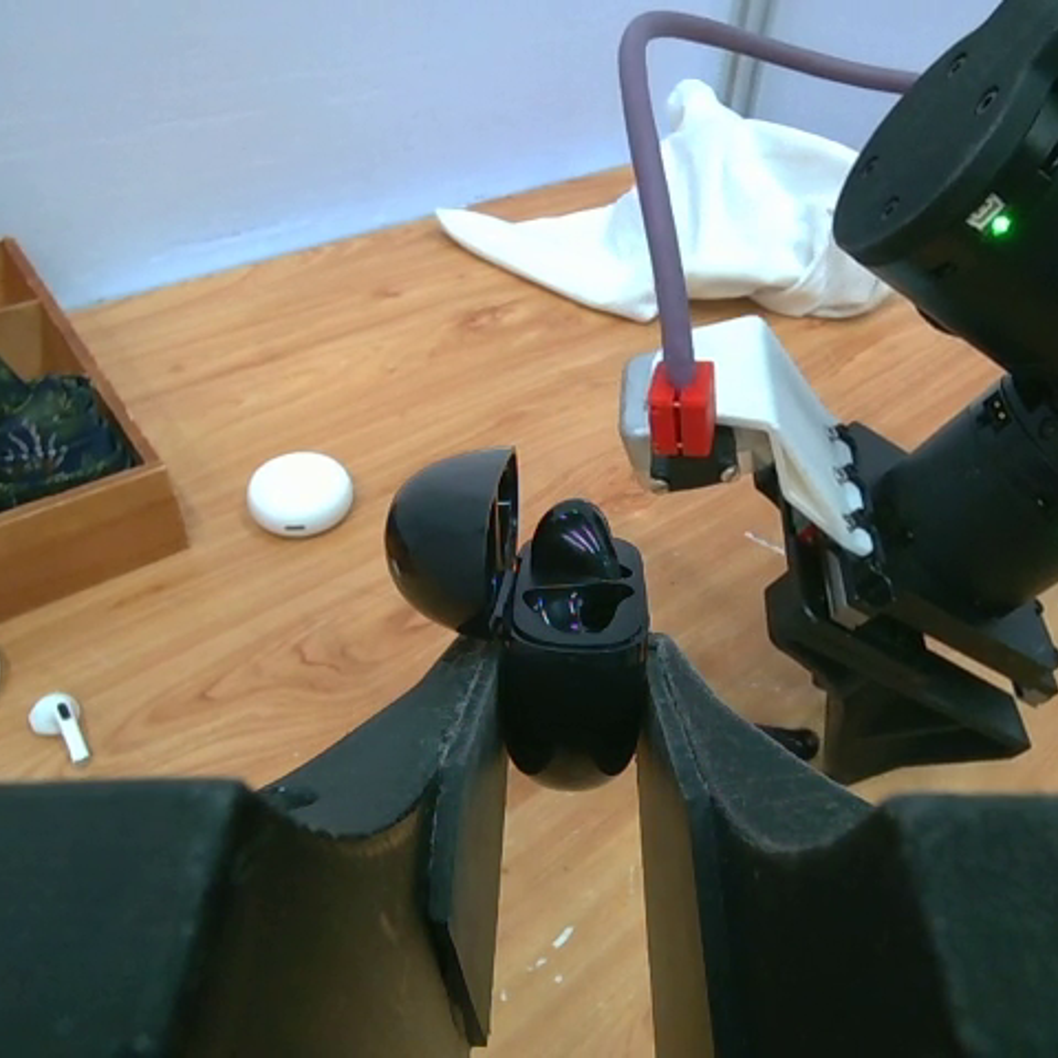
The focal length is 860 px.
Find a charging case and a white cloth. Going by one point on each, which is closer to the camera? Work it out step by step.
Charging case: pixel (303, 490), depth ≈ 40.8 cm
White cloth: pixel (752, 186), depth ≈ 56.8 cm
Compare the depths: 40.8 < 56.8
Closer to the camera: charging case
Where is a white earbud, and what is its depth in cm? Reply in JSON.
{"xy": [58, 710], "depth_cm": 31.9}
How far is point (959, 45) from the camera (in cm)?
19.2
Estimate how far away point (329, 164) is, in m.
0.64
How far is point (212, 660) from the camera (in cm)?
35.6
